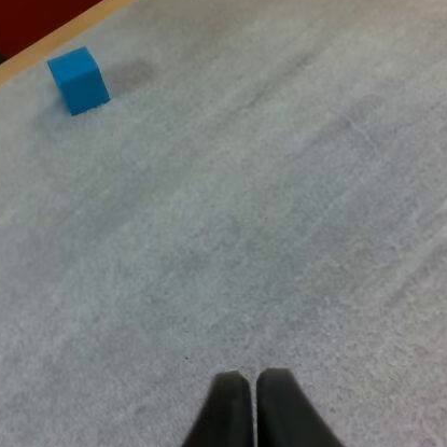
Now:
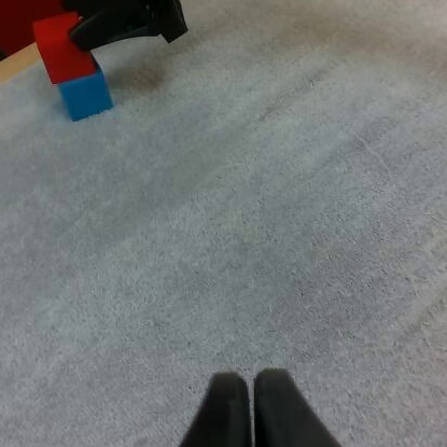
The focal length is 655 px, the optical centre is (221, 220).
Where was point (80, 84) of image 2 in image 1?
[78, 80]
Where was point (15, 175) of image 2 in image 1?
[18, 169]
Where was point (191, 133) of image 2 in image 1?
[184, 121]
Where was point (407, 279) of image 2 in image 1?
[393, 248]
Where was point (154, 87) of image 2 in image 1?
[148, 80]
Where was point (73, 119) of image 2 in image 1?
[72, 113]
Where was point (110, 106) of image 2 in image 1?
[107, 99]
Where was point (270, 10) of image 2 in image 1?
[259, 0]
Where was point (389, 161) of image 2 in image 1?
[375, 137]
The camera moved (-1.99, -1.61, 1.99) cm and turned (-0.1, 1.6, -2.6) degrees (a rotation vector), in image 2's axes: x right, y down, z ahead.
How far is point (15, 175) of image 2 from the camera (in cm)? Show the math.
Match in image 1: (18, 169)
Lens distortion: small
Without the rotation = (18, 169) rotated by (0.1, -1.6, 2.6) degrees = (0, 158)
Shift in y = 158 - 175 = -17 px
Pixels from centre = 158 - 220 = -62 px
Depth = (focal length * move down - pixels from centre * move ahead) / shift = (655 * (-1.61) - (-62) * 1.99) / (-17) = (-1054.55 - (-123.38)) / (-17) = -931.17 / (-17) = 54.8 cm
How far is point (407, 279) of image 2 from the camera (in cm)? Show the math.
Match in image 1: (393, 248)
Lens distortion: small
Without the rotation = (393, 248) rotated by (0.1, -1.6, 2.6) degrees = (372, 254)
Shift in x = 372 - 407 = -35 px
Pixels from centre = 372 - 221 = 151 px
Depth = (focal length * move right - pixels from centre * move ahead) / shift = (655 * (-1.99) - 151 * 1.99) / (-35) = (-1303.45 - 300.49) / (-35) = -1603.94 / (-35) = 45.8 cm
